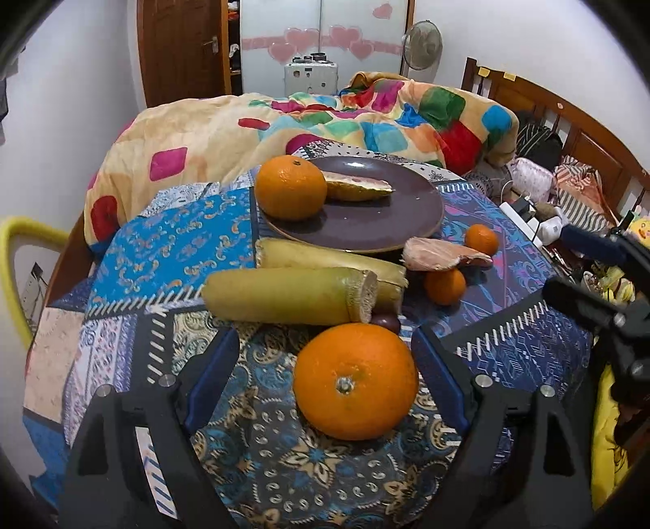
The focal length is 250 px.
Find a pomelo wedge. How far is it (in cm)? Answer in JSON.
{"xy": [358, 187], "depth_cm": 24.9}
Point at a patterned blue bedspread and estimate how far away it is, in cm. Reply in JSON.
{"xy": [163, 252], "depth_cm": 21.7}
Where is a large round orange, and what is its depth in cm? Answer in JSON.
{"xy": [356, 381], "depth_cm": 9.8}
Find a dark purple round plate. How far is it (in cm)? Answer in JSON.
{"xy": [366, 220], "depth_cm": 24.4}
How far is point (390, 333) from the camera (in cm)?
11.5
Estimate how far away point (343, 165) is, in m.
0.32
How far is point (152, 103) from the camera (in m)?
1.68
